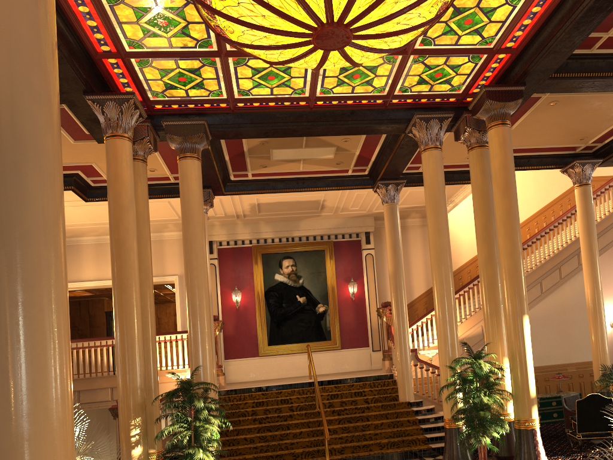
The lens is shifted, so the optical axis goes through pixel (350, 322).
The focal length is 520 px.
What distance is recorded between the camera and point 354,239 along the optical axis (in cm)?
1660

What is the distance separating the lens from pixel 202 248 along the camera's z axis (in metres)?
8.04

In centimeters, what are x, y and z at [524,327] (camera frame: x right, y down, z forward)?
(261, 8, 770)

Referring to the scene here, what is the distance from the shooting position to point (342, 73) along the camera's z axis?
758 cm

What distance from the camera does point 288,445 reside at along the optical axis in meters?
10.2

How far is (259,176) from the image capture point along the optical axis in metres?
11.6

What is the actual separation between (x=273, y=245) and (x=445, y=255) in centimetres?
876

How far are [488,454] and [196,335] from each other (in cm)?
574

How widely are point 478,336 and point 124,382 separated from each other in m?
8.92

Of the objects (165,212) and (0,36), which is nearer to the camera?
(0,36)

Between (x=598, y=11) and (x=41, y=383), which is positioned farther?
(x=598, y=11)

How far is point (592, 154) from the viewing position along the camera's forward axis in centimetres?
1197

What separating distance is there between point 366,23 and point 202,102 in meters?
3.40

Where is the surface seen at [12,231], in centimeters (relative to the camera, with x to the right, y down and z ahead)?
(-152, -41, 235)

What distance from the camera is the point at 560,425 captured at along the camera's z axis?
12098 millimetres

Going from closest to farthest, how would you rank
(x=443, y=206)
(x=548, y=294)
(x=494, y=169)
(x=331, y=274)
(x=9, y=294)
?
(x=9, y=294), (x=494, y=169), (x=443, y=206), (x=548, y=294), (x=331, y=274)

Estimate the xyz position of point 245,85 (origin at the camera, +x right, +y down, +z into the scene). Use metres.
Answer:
(-1.55, -3.50, 7.69)

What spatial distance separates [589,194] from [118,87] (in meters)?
9.57

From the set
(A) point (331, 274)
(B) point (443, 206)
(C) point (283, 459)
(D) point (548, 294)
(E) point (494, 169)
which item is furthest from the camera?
(A) point (331, 274)

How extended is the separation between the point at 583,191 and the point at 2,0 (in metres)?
11.5

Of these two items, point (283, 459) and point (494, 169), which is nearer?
point (494, 169)

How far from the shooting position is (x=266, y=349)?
1598 cm

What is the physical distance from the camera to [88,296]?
17.4 metres
